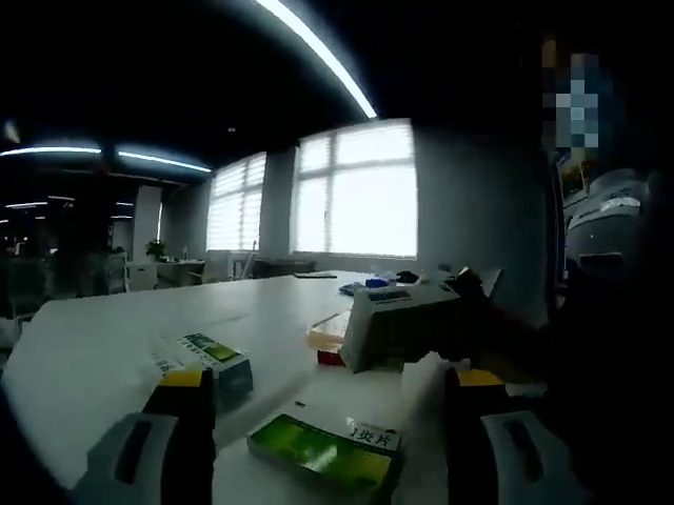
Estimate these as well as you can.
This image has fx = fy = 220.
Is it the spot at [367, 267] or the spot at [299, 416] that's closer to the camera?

the spot at [299, 416]

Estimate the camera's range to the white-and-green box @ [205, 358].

approximately 0.22 m

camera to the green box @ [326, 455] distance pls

approximately 0.13 m

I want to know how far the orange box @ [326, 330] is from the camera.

approximately 0.47 m

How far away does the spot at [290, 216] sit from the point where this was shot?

approximately 3.25 m

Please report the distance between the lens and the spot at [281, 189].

approximately 3.35 m

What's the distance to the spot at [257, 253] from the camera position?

approximately 3.62 m

